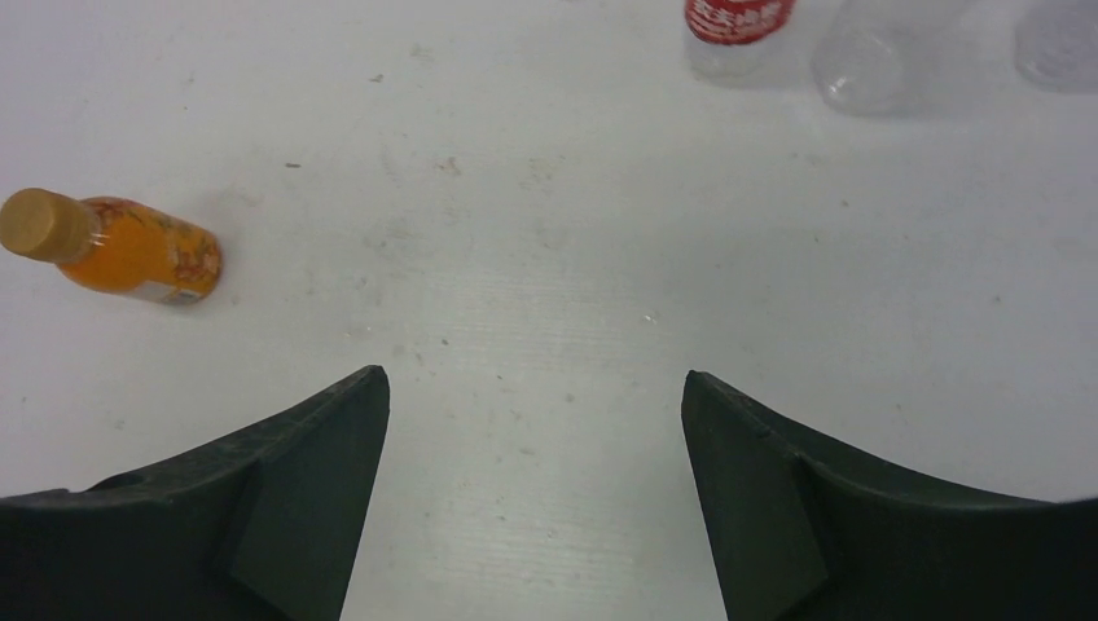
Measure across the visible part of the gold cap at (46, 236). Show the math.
Actual span ≈ 3.9 cm
Endpoints: (40, 260), (58, 194)
Span in pixels = sqrt((58 - 40)^2 + (260 - 194)^2) = 68 px
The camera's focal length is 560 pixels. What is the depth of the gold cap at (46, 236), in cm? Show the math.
Depth = focal length * actual span / span in pixels = 560 * 3.9 / 68 = 32.1 cm
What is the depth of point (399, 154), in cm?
41.6
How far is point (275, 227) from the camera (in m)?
0.42
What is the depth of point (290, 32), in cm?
44.7
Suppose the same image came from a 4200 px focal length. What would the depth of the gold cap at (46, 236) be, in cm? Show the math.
Depth = focal length * actual span / span in pixels = 4200 * 3.9 / 68 = 240.9 cm
